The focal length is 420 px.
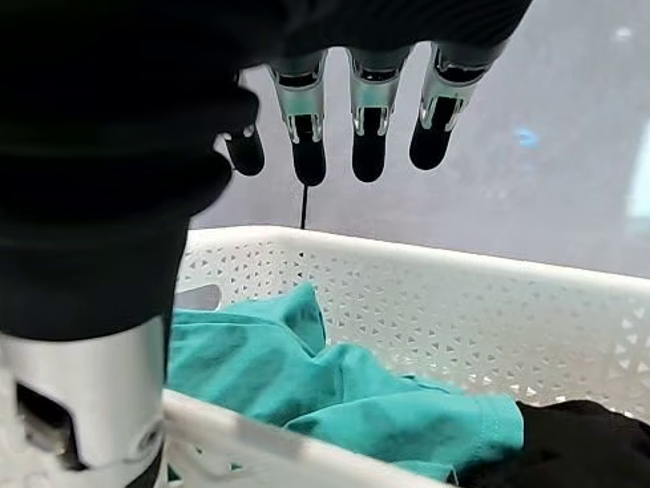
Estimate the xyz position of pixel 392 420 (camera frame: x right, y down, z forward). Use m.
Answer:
(0.029, 0.077, 0.174)

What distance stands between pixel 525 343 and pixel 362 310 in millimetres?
125

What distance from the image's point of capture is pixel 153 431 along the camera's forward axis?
0.261ft

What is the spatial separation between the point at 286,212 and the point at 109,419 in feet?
1.744

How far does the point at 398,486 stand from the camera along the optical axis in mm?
75

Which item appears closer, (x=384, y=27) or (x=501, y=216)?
(x=384, y=27)

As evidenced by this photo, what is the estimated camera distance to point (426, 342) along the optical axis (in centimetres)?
32.2

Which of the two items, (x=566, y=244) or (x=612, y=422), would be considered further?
(x=566, y=244)

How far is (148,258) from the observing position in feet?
0.195

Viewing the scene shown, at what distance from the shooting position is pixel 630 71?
45.0cm

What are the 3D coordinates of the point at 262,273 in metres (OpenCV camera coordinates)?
(-0.050, 0.024, 0.330)

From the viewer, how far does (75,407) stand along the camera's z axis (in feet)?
0.215

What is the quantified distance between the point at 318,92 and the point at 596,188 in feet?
1.409

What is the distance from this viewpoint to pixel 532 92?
48.3 centimetres

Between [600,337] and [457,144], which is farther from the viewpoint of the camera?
[457,144]

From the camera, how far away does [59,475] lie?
12.5cm

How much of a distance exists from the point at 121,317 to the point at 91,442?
0.087ft

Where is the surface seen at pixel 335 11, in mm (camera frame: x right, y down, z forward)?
(2, -38, 72)

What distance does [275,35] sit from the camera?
0.065 metres

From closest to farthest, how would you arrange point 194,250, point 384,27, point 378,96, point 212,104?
1. point 212,104
2. point 384,27
3. point 378,96
4. point 194,250

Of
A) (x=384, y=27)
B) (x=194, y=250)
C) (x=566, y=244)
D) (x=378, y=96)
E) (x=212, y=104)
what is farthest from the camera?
(x=566, y=244)

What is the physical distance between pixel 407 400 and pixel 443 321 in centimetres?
14.9

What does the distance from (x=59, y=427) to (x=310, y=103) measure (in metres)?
0.129
